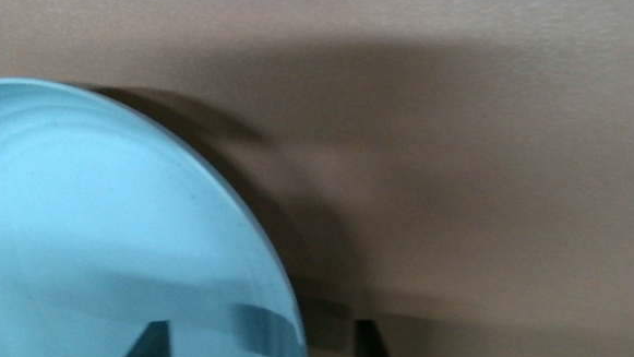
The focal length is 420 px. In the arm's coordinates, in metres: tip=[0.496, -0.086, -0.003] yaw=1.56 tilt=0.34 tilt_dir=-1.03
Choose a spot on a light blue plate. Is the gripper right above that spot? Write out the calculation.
Light blue plate: pixel (82, 245)
Spot straight below the gripper: (263, 333)
Error right in the image ≈ -0.083 m
Error up in the image ≈ 0.026 m
Image right, in the arm's axes = (cos(yaw), sin(yaw)) = (cos(1.56), sin(1.56)) = (0.011, 1.000)
Image up, in the arm's axes = (-sin(yaw), cos(yaw)) = (-1.000, 0.011)
Move = error right × image right + error up × image up = -0.083 × (0.011, 1.000) + 0.026 × (-1.000, 0.011) = (-0.027, -0.083) m
Target = tip + move = (0.496, -0.086) + (-0.027, -0.083) = (0.469, -0.169) m
Length of the move = √((-0.027)² + (-0.083)²) = 0.087 m
Lined up (within 0.02 m)? 0.087 ≥ 0.02, so no
